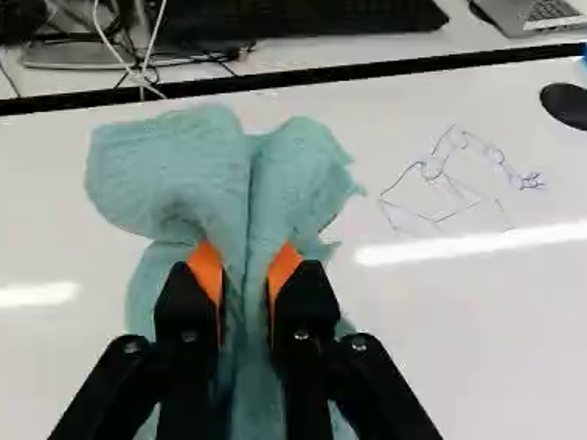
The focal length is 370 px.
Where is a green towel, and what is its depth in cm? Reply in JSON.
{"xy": [177, 178], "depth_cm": 16.2}
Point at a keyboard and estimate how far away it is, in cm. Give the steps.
Position in the image: (243, 14)
Edges: (165, 15), (441, 11)
Apparent size = √((441 - 165)² + (15 - 11)²) = 276 px
True size ≈ 41.6 cm
Distance = focal length × true size / apparent size = 370 × 41.6 / 276 = 55.8 cm
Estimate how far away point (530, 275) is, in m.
0.356
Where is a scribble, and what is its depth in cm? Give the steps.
Position in the image: (434, 201)
Edges: (423, 157), (494, 229)
Apparent size = √((494 - 423)² + (229 - 157)²) = 101 px
True size ≈ 10.6 cm
Distance = focal length × true size / apparent size = 370 × 10.6 / 101 = 38.8 cm
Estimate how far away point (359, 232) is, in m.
0.383
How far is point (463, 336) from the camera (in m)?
0.322
